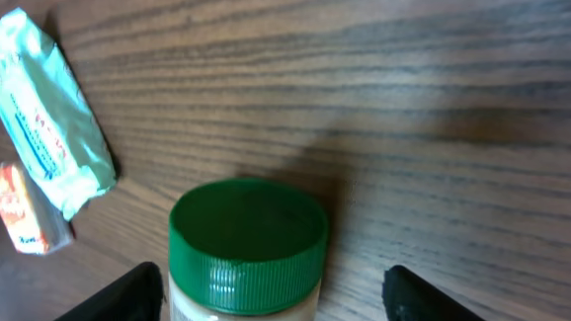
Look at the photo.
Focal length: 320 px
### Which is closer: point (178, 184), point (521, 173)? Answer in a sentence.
Point (521, 173) is nearer the lens.

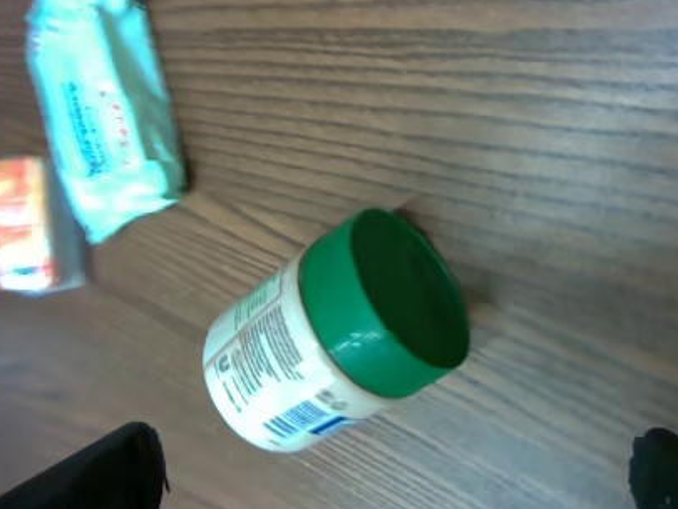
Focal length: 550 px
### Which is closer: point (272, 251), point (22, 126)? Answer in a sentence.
Point (272, 251) is nearer the lens.

